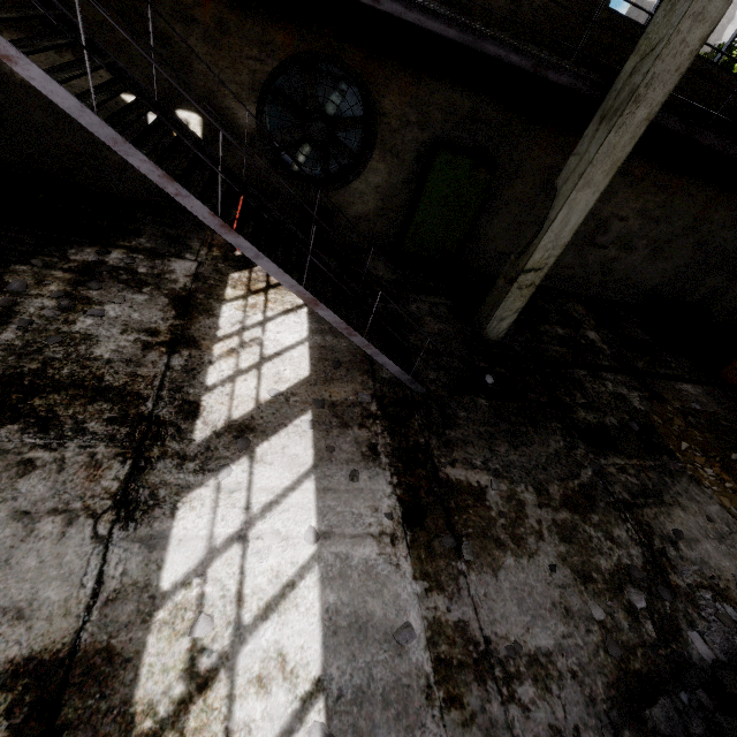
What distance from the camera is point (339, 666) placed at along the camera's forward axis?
2965 millimetres

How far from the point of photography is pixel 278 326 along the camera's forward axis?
572cm

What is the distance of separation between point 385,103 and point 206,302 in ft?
15.8

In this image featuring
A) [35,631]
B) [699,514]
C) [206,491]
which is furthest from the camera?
[699,514]

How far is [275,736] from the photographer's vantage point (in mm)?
2586

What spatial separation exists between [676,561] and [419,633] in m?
3.74

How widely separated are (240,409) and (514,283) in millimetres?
4807

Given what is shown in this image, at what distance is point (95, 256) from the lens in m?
5.61

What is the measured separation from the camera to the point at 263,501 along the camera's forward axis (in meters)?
3.73

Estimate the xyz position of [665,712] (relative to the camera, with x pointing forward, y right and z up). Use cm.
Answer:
(340, 274, -318)

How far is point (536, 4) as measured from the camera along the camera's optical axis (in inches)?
237

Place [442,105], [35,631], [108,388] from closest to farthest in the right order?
[35,631], [108,388], [442,105]

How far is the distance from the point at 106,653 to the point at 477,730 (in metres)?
2.88

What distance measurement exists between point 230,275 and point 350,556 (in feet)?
16.0

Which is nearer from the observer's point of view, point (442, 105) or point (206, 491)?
point (206, 491)

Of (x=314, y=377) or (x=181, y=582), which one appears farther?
(x=314, y=377)

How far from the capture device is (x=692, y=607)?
14.0ft

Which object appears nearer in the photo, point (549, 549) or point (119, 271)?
point (549, 549)

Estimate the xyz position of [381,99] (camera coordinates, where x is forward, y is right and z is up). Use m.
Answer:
(6.64, 0.24, 4.85)

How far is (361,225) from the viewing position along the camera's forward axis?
8.23 meters

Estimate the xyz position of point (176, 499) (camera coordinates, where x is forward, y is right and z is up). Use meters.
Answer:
(3.51, -1.83, -1.24)

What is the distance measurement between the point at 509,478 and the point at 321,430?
2559 mm

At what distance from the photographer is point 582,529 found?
4625 millimetres
